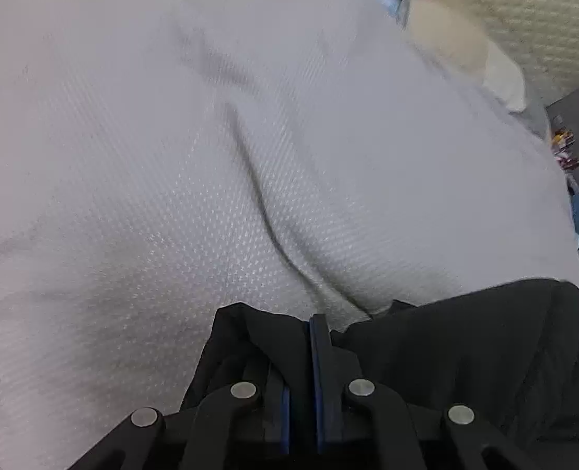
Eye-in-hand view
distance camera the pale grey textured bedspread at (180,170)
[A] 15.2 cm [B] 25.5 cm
B
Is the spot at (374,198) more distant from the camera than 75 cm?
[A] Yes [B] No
B
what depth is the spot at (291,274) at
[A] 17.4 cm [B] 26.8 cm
B
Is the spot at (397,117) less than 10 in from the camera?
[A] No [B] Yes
A
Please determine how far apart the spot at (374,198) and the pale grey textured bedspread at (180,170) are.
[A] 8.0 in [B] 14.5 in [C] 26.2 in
A
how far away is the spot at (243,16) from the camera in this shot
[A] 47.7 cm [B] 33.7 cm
B
